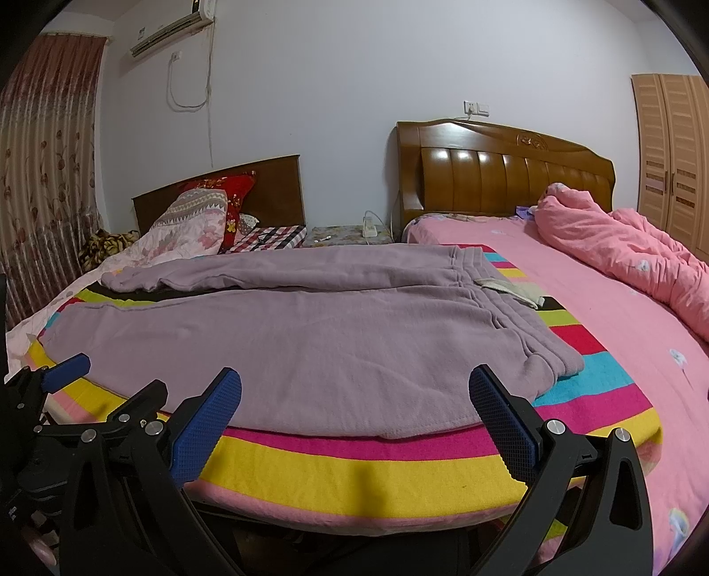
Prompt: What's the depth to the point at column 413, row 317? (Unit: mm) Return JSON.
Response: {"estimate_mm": 313}

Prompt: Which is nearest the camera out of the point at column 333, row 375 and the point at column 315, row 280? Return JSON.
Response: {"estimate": "point at column 333, row 375"}

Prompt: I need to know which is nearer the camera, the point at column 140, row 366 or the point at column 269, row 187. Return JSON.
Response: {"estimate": "point at column 140, row 366"}

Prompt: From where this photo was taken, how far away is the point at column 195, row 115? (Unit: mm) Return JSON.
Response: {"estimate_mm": 1374}

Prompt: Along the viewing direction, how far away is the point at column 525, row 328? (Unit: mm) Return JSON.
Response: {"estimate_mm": 267}

